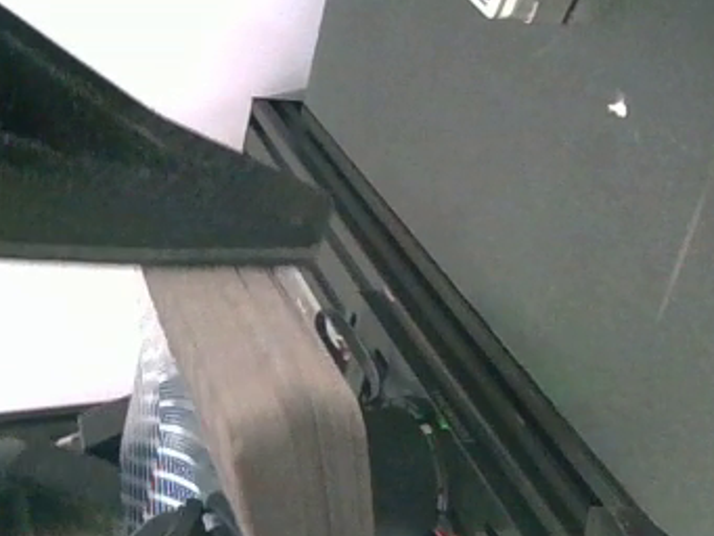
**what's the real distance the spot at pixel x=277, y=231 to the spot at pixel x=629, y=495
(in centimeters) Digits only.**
22.2

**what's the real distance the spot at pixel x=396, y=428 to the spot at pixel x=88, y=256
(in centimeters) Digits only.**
27.6

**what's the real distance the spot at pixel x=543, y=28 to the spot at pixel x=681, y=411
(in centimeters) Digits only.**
15.1

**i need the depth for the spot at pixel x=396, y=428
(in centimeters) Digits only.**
36.0

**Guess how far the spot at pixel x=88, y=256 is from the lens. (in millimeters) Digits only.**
98

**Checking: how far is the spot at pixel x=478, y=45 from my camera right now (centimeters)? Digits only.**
35.1

